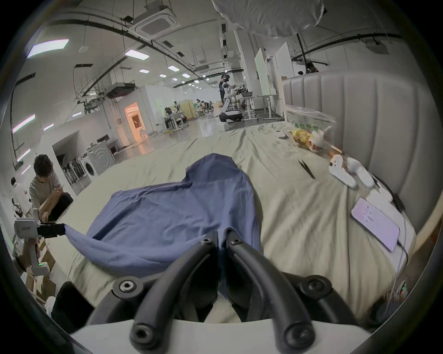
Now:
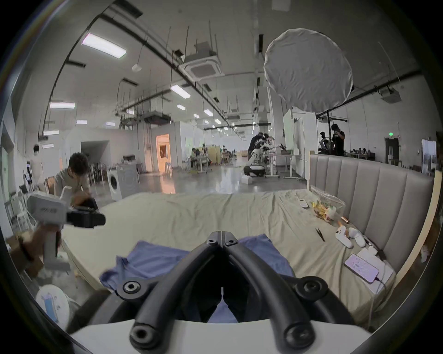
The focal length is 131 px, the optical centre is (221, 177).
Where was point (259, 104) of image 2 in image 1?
[228, 50]
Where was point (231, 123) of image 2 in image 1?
[201, 75]
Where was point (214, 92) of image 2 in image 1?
[176, 47]
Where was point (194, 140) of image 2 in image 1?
[165, 100]
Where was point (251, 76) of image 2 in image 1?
[214, 23]
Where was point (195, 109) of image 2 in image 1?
[159, 69]
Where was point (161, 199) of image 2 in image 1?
[124, 165]
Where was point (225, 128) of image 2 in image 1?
[196, 81]
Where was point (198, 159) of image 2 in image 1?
[172, 118]
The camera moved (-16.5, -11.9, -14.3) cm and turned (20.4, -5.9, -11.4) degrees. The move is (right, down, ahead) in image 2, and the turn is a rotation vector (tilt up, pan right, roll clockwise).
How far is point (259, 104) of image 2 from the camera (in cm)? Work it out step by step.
In image 1: (228, 50)
Lens distortion: too large to triangulate
Depth ≈ 671.3 cm
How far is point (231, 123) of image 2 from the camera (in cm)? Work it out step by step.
In image 1: (201, 75)
Lens distortion: too large to triangulate
Depth ≈ 785.9 cm
